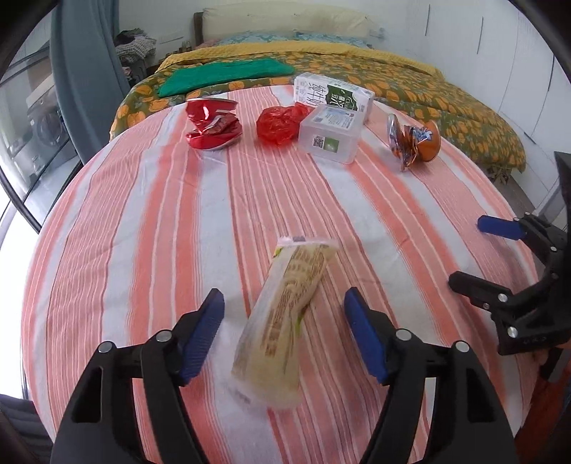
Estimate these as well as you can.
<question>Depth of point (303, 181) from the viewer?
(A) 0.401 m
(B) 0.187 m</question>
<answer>B</answer>
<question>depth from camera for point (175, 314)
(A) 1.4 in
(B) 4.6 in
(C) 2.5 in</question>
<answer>B</answer>
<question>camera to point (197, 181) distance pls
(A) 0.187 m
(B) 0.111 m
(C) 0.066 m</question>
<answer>A</answer>
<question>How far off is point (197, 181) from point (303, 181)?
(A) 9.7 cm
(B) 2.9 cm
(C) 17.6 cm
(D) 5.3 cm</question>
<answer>A</answer>
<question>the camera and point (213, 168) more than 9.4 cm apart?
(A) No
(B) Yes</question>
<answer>B</answer>
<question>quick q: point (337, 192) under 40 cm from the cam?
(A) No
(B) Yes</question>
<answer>B</answer>
